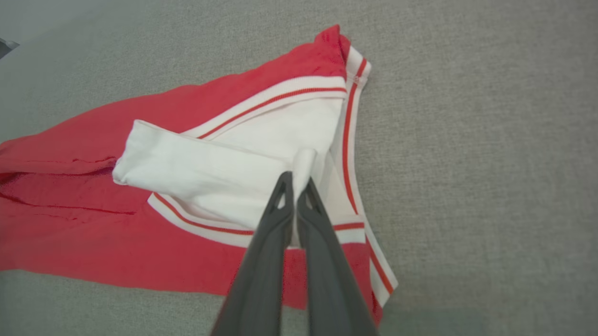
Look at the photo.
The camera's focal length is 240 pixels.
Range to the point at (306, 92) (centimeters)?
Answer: The camera sees the point at (306, 92) at a depth of 14.5 centimetres.
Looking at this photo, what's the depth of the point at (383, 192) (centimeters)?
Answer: The point at (383, 192) lies at roughly 14.6 centimetres from the camera.
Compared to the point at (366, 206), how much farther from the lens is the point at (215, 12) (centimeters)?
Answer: Along the depth axis, the point at (215, 12) lies beyond the point at (366, 206) by 8.4 centimetres.
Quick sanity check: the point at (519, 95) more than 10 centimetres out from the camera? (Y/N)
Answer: Y.
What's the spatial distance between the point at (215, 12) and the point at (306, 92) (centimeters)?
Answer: distance from the point at (215, 12) to the point at (306, 92) is roughly 16.8 centimetres
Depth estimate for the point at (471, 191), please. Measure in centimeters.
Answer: The point at (471, 191) is at a depth of 13.5 centimetres.
